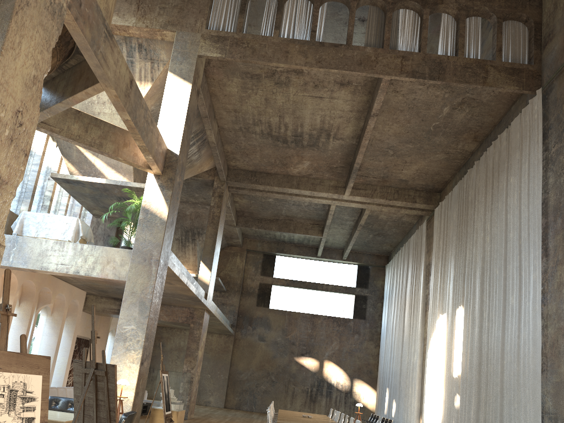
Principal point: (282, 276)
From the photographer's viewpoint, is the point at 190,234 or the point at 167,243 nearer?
the point at 167,243

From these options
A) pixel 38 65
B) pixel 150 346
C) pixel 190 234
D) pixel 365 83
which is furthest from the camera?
pixel 190 234

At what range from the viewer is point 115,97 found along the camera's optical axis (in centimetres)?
778

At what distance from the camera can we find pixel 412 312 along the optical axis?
64.3ft

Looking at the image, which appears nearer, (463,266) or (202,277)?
(463,266)

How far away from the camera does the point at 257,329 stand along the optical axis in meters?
26.7

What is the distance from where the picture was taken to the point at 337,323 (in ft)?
87.9

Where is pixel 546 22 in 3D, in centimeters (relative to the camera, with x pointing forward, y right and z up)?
(1127, 616, 593)

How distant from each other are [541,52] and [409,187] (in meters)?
7.26

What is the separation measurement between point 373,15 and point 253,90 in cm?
362

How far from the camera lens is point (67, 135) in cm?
944

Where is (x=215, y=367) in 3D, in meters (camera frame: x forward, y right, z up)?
(25.92, -3.55, -4.83)

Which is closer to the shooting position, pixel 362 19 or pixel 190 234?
pixel 362 19

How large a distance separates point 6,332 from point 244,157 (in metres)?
14.9

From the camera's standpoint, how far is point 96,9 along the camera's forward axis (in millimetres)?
6672

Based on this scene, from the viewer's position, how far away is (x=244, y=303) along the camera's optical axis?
2700 centimetres

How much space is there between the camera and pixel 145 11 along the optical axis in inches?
456

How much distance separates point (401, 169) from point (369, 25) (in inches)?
233

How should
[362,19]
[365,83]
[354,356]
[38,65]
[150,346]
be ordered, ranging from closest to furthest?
[38,65] → [150,346] → [365,83] → [362,19] → [354,356]

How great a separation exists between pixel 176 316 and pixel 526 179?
11.8 metres

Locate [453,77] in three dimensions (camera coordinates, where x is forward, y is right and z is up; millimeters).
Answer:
(11182, 3951, 4598)

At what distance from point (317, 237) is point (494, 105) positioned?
39.2 ft

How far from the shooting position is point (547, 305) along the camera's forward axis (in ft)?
31.8
